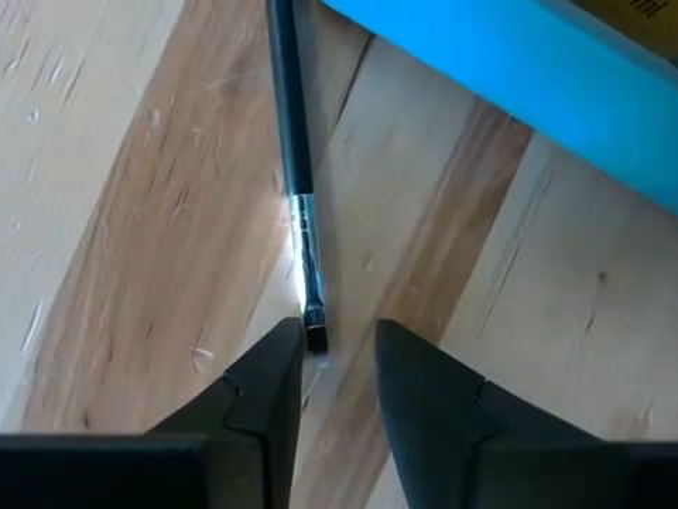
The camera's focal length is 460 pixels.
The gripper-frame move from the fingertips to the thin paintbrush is 0.010 m to the left, 0.055 m up and 0.008 m forward.
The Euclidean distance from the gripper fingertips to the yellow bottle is 0.091 m.
